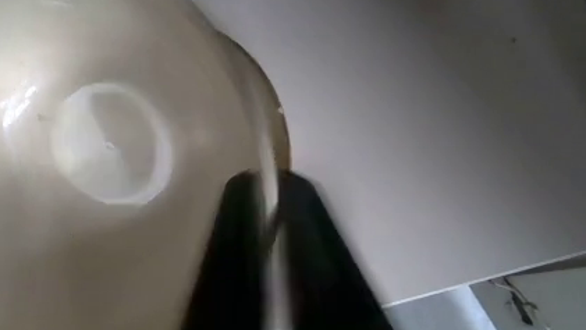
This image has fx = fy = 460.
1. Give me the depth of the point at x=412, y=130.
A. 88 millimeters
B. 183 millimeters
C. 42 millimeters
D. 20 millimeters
B. 183 millimeters
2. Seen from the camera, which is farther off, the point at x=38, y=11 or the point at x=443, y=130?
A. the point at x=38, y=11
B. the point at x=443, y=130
B. the point at x=443, y=130
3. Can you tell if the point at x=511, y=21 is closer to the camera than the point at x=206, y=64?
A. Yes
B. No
B. No
